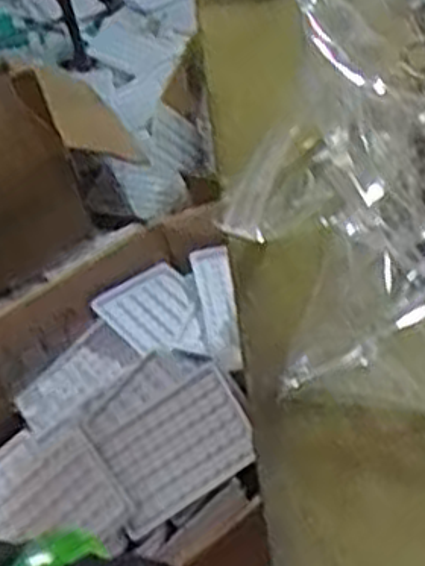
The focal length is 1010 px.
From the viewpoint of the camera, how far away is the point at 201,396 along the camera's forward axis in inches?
35.82

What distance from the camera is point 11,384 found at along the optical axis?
3.299 feet

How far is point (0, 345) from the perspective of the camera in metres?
0.983

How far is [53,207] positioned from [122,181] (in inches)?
4.07

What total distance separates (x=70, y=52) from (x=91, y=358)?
0.790m

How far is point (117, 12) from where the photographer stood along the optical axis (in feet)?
5.752

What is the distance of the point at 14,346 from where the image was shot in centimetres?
99.1

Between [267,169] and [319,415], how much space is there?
96mm

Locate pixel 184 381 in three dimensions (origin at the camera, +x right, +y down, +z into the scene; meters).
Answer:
(-0.024, 0.085, 0.916)

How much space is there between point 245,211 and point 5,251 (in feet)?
3.530

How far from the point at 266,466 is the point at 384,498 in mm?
42

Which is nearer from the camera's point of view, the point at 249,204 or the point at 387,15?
the point at 249,204

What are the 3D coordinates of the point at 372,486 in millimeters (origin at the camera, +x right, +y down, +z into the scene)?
(55, 69, 354)

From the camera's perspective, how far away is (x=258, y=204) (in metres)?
0.388

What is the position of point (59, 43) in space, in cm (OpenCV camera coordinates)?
(-25.4, -39.6, 165.8)

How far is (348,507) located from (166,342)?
25.34 inches

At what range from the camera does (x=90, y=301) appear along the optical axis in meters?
1.014

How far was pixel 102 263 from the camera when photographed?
39.54 inches

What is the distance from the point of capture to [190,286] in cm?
101.0
